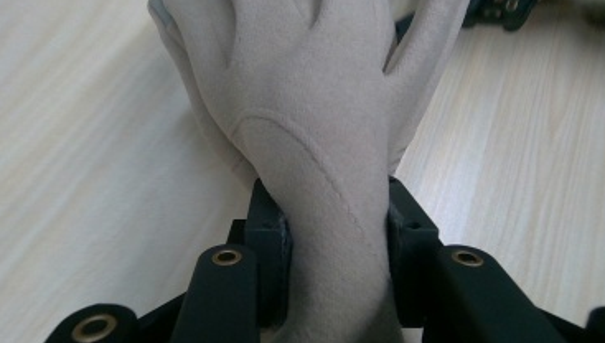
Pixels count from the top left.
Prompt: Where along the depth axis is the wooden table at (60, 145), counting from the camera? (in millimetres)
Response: 171

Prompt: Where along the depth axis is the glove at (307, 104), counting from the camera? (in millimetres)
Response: 86

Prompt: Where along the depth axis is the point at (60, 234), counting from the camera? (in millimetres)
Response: 157

